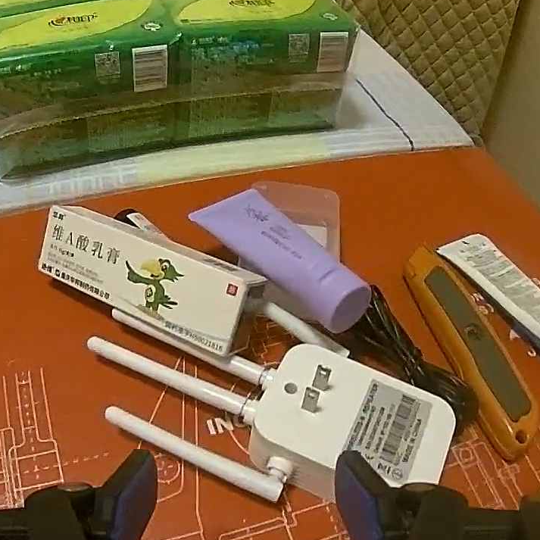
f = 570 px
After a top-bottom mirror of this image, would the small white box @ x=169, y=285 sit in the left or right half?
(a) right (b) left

b

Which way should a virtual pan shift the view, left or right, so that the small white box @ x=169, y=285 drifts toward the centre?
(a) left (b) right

a

